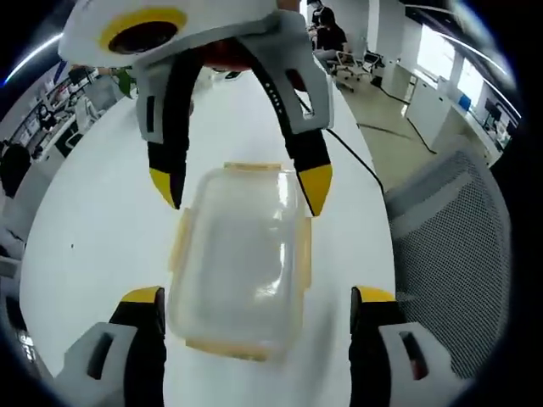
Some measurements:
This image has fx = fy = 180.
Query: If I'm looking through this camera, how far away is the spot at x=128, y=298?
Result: Approx. 2.6 in
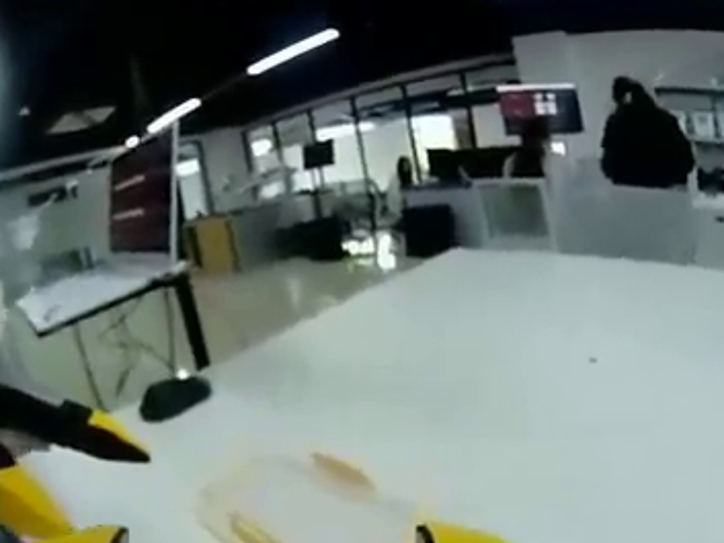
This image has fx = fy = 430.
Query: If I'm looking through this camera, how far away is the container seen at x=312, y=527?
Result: Approx. 11.5 in
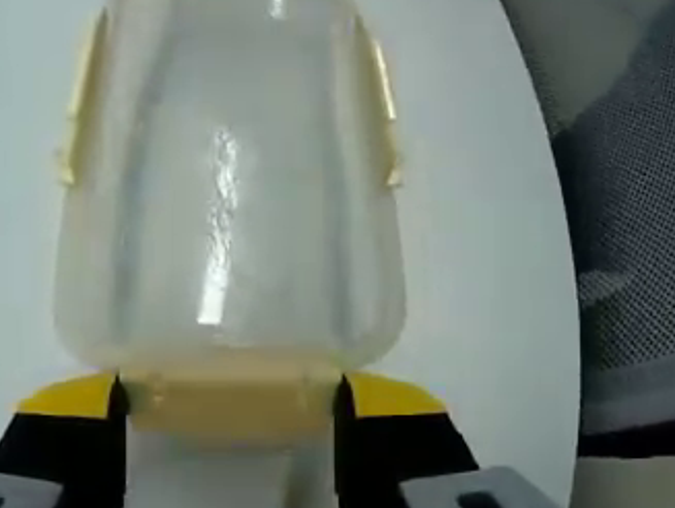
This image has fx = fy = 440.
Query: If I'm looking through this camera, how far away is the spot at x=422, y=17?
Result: Approx. 11.3 in
